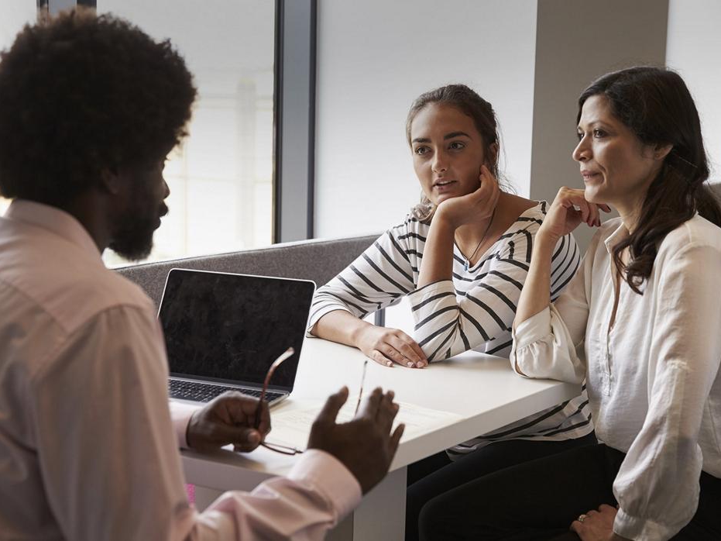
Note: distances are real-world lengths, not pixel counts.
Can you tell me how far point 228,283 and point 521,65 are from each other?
1748mm

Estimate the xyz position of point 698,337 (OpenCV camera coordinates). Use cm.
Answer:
(49, 10, 125)

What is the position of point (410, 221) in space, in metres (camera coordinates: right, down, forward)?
(0.11, -0.10, 1.85)

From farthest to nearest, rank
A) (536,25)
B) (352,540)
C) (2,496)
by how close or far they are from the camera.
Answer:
1. (536,25)
2. (352,540)
3. (2,496)

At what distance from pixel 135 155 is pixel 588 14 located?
2587mm

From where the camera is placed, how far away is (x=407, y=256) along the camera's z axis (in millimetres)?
1836

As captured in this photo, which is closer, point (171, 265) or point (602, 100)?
point (602, 100)

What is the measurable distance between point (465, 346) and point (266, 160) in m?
3.76

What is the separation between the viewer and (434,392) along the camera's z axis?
138cm

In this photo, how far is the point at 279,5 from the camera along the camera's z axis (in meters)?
3.62

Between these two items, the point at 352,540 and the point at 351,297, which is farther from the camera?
the point at 351,297

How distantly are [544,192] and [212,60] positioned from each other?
9.56 feet

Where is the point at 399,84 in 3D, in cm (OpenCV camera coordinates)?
(15, -72, 336)

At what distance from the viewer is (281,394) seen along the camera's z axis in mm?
1310

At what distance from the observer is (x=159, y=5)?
5.14 meters

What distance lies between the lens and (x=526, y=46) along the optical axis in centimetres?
283

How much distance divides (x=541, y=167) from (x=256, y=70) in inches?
110

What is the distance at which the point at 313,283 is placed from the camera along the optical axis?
1389 millimetres

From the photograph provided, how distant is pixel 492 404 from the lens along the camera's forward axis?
1.32 m

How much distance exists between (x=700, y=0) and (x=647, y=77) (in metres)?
3.08

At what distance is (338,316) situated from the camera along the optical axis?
1.72m

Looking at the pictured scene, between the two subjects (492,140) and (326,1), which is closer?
(492,140)

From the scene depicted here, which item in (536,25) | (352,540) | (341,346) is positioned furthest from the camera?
(536,25)
